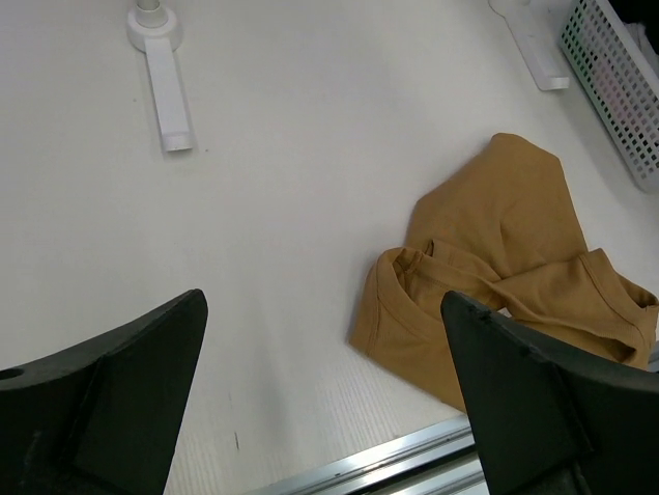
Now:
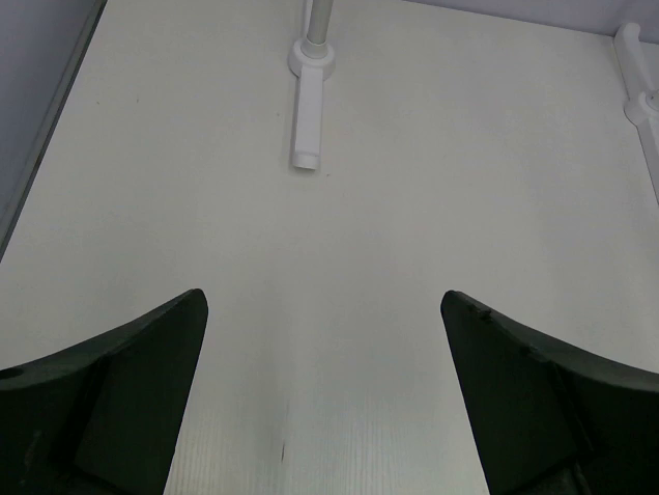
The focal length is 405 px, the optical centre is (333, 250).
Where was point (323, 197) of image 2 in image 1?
[208, 175]
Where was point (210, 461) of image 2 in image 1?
hidden
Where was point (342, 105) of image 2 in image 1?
[202, 71]
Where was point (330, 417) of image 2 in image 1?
[275, 392]
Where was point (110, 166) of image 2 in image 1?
out of view
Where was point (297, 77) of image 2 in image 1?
[144, 52]
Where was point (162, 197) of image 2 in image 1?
[29, 226]
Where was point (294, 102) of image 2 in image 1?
[148, 81]
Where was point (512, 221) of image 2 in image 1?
[406, 144]
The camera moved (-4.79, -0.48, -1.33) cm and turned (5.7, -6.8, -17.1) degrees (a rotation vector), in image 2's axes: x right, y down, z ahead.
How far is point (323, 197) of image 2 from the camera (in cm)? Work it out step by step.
In image 1: (208, 175)
Lens distortion: small
With the camera's turn undone = (208, 175) rotated by (-5.7, 6.8, 17.1) degrees = (280, 192)
Shift in x = 280 - 323 = -43 px
Pixels from centre = 280 - 333 = -53 px
Depth = (focal length × move right - pixels from centre × move ahead) / shift = (405 × (-4.79) - (-53) × (-1.33)) / (-43) = (-1939.95 - 70.49) / (-43) = -2010.44 / (-43) = 46.8 cm
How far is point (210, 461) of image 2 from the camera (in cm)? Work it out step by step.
In image 1: hidden, so can't triangulate
Depth ≈ 34.1 cm
